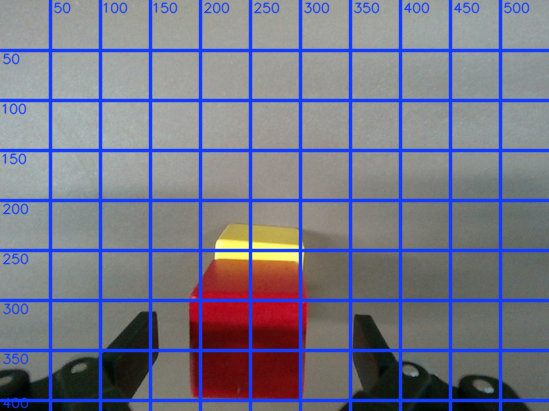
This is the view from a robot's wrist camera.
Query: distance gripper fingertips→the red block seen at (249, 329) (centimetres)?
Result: 2.3 centimeters
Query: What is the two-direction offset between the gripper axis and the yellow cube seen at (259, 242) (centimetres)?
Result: Right 0.0 centimeters, then up 4.1 centimeters
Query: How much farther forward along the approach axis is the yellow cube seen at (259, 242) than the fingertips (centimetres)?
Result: 3.0 centimeters
